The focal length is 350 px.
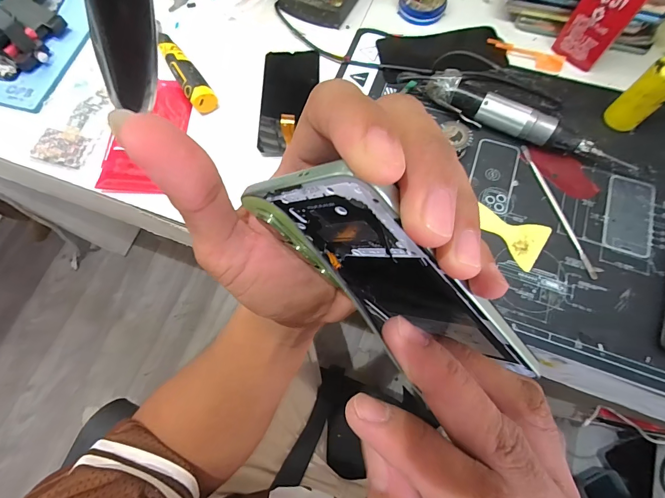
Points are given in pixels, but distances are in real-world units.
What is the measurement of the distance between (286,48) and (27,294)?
1.301 m

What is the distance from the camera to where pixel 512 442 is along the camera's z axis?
118mm

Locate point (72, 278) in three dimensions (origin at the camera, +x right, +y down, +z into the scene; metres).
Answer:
(-0.875, 0.099, 1.178)

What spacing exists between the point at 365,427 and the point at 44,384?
136.8 cm

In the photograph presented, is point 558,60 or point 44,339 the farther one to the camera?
point 44,339

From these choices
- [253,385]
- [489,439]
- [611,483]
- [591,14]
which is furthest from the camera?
[611,483]

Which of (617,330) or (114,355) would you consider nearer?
(617,330)

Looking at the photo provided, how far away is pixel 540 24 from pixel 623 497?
1105 mm

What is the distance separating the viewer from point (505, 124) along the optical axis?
38.7 cm

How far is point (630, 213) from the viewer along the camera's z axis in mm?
368

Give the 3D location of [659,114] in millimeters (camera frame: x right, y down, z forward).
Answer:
(370, -152, 396)

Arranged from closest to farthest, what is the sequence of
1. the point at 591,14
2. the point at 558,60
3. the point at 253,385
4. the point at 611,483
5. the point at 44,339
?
1. the point at 253,385
2. the point at 591,14
3. the point at 558,60
4. the point at 611,483
5. the point at 44,339

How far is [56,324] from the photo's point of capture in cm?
113.5

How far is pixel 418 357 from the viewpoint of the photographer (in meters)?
0.118

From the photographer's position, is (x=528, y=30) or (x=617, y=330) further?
(x=528, y=30)

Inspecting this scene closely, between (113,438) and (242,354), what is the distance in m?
0.124

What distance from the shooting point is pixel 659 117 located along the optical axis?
0.394 m

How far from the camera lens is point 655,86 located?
340mm

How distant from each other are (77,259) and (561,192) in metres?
1.370

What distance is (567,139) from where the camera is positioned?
37.0 centimetres

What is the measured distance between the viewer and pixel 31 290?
1.193 m

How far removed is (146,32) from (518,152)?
1.288 ft

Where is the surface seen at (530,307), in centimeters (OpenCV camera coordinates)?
(19.3, 5.7, 34.3)
